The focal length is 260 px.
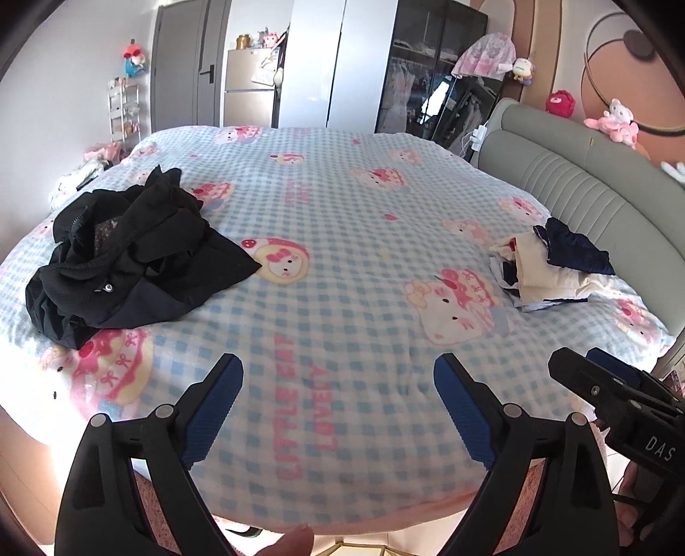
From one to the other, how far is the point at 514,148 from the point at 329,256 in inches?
50.29

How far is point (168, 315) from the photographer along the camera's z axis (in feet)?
0.961

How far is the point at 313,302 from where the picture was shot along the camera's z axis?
380mm

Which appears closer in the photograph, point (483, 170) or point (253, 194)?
point (253, 194)

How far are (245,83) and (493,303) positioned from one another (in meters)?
2.273

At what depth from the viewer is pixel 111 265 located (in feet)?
0.854

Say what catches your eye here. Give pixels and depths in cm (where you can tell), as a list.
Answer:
- grey padded headboard (600, 201)
- bed (343, 214): 62.0 cm

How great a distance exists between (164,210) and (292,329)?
28.7 centimetres

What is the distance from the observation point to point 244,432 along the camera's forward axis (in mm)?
224

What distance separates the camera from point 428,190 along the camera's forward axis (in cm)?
83.7

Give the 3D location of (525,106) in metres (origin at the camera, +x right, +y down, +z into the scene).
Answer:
(1.092, -1.021, 0.952)

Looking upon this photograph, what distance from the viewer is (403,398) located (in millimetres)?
281

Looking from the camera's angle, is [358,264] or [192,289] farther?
[358,264]

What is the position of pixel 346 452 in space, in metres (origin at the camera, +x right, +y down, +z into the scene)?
(0.010, 0.170, 0.226)

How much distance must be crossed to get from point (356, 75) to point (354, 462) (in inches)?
87.47

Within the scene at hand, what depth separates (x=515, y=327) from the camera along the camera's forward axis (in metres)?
0.388

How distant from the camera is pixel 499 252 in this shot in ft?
1.696

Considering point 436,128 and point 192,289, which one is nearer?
point 192,289
